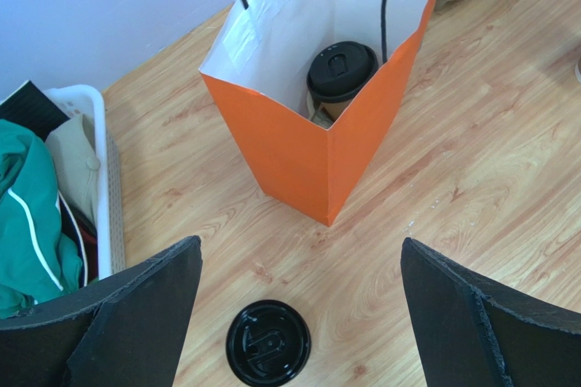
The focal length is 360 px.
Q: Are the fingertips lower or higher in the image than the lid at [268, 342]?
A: higher
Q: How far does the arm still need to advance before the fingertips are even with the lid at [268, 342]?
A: 5.5 centimetres
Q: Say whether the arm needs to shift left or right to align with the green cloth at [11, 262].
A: left
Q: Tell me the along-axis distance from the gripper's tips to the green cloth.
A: 9.8 centimetres
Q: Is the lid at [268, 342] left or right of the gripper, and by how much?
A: left by 3.7 centimetres
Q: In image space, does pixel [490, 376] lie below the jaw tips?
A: yes
